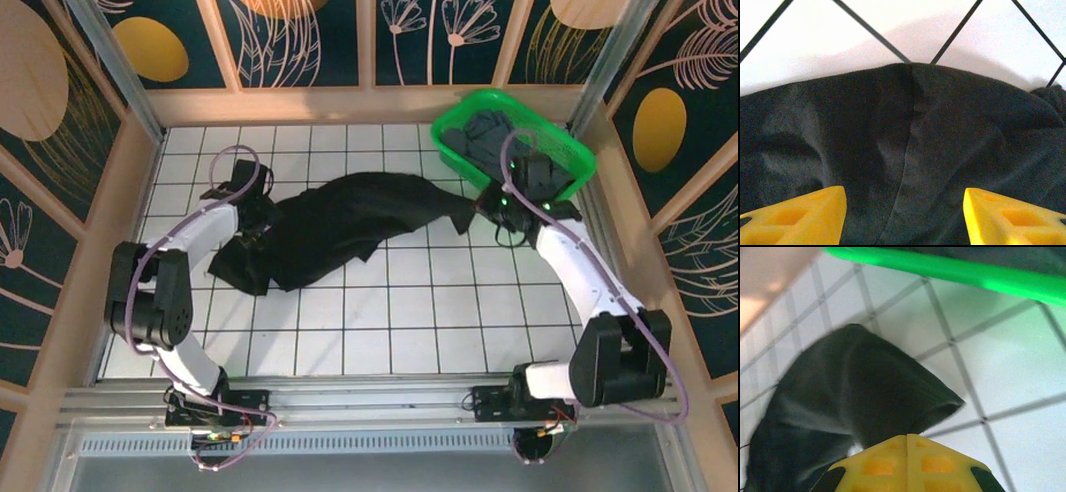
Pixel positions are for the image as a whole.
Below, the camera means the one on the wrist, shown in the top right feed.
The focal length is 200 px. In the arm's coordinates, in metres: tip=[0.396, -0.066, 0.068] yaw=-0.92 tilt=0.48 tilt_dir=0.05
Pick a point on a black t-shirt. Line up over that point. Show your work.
Black t-shirt: at (908, 133)
Where the gripper would land: (882, 164)
Offset right in the picture ≈ 0.020 m
Offset up in the picture ≈ 0.023 m
Picture right, in the arm's axes = (cos(yaw), sin(yaw)) = (cos(-0.92), sin(-0.92)) = (0.606, -0.796)
Picture up, in the arm's axes = (-sin(yaw), cos(yaw)) = (0.796, 0.606)
Move = offset right × picture right + offset up × picture up = 0.020 × (0.606, -0.796) + 0.023 × (0.796, 0.606) = (0.030, -0.002) m
Goal = tip + move = (0.396, -0.066) + (0.030, -0.002) = (0.426, -0.068) m
Length of the move = √(0.030² + (-0.002)²) = 0.030 m
Already lined up (within 0.02 m)? 0.030 ≥ 0.02, so no
